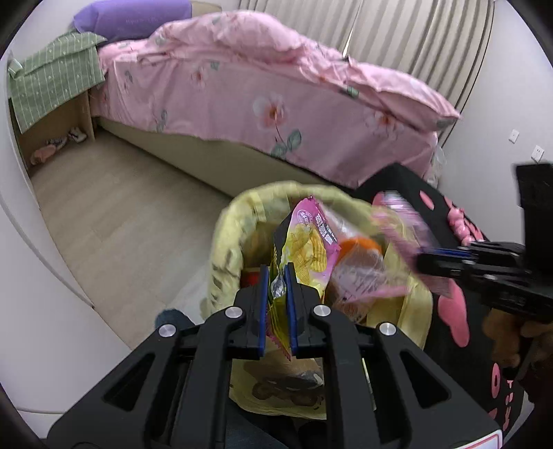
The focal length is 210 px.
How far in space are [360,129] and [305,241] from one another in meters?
0.466

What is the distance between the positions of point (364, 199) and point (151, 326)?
706mm

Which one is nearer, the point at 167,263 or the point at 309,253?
the point at 309,253

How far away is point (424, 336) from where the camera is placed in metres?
0.143

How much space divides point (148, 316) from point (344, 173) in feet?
2.437

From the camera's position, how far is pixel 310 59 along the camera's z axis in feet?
1.558

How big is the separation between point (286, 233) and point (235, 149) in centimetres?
62.7

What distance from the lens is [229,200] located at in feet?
2.999

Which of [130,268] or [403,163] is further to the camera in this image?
[130,268]

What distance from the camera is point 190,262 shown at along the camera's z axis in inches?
27.17

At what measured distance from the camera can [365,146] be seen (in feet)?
1.680

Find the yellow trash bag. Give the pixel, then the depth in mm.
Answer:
(228, 242), 173 mm

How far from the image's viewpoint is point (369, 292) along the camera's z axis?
188 mm

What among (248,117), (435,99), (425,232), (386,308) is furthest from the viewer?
(248,117)

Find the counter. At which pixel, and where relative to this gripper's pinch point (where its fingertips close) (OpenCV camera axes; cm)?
(446, 311), offset (18.2, 6.1, 2.2)

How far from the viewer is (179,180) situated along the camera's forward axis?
3.033ft

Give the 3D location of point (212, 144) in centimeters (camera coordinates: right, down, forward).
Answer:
(-22.8, -28.3, 73.0)

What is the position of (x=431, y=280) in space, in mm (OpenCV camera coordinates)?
(133, 51, 138)

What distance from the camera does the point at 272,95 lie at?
535 millimetres
